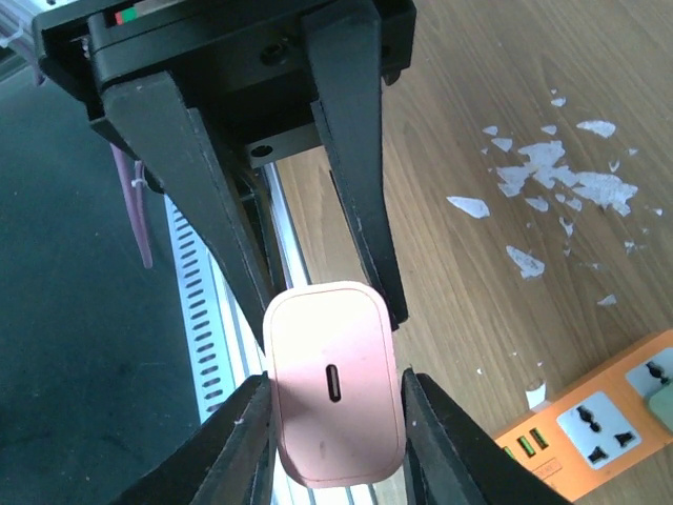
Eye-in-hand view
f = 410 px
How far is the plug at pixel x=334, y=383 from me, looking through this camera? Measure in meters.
0.089

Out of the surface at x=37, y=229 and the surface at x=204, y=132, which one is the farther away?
surface at x=37, y=229

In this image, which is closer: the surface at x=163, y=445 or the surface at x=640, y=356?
surface at x=640, y=356

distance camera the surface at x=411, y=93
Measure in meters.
0.396

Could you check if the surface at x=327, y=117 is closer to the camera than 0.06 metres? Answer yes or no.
no

